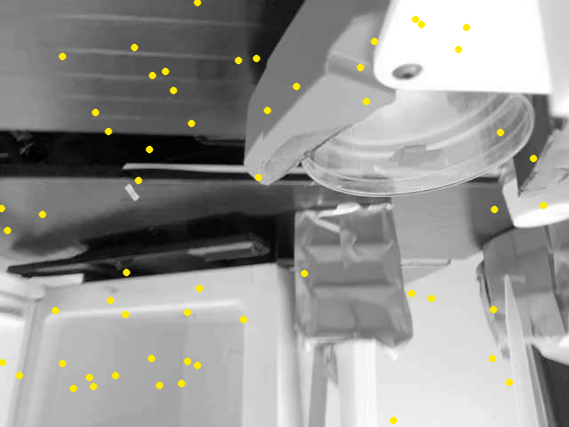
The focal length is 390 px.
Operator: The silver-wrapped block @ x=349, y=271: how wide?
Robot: approximately 89 millimeters
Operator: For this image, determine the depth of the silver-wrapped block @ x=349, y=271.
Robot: approximately 326 millimeters
